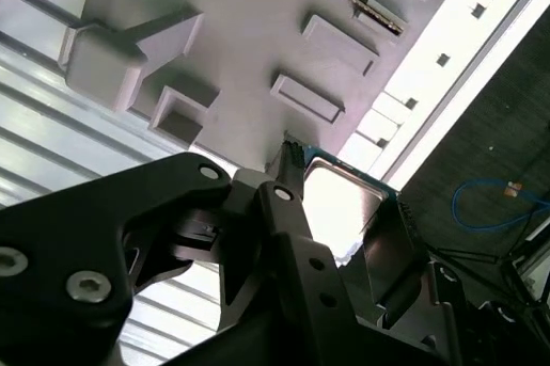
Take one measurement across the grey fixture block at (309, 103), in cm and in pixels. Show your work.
Real span ≈ 5.5 cm
Opposite edges: (274, 82), (337, 120)
Apparent span = √((337 - 274)² + (120 - 82)²) = 74 px
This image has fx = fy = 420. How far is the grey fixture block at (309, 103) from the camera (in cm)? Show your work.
Distance from the camera = focal length · real span / apparent span = 420 · 5.5 / 74 = 31.2 cm
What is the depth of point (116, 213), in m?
0.08
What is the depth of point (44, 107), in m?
0.35
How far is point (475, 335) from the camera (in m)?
0.09
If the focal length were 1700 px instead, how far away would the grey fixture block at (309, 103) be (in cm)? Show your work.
Distance from the camera = focal length · real span / apparent span = 1700 · 5.5 / 74 = 126.4 cm
